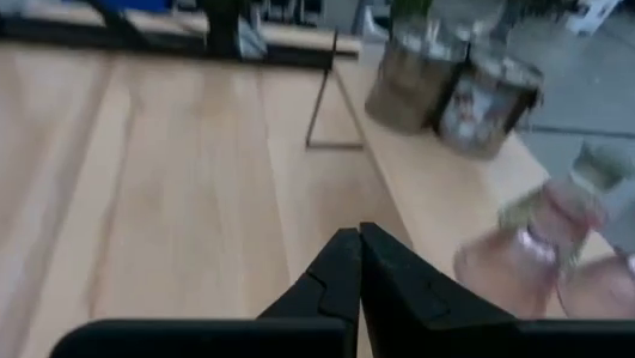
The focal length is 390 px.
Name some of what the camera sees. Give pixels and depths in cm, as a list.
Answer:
- pink holders (532, 248): 25.3 cm

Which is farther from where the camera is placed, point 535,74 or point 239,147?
point 239,147

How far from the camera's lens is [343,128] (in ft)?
2.139

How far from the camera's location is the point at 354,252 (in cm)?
8.5

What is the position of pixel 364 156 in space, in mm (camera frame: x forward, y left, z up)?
(611, -73, 36)

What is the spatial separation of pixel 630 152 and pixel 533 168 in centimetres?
294.0

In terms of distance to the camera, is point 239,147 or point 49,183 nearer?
point 49,183

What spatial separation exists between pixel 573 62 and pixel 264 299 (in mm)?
4227

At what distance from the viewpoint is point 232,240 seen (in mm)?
445

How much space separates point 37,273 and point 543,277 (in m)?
0.434

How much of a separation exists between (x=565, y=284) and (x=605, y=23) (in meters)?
6.135

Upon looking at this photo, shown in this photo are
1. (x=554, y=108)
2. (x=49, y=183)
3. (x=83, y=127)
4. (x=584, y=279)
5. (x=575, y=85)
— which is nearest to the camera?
(x=584, y=279)

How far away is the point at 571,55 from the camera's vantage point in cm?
374.8

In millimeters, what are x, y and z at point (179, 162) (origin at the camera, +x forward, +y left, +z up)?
(514, 182, 22)

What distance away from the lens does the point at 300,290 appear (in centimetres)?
6.7

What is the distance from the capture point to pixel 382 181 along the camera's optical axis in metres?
0.356

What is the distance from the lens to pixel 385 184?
34.8 centimetres

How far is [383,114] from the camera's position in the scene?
405 millimetres
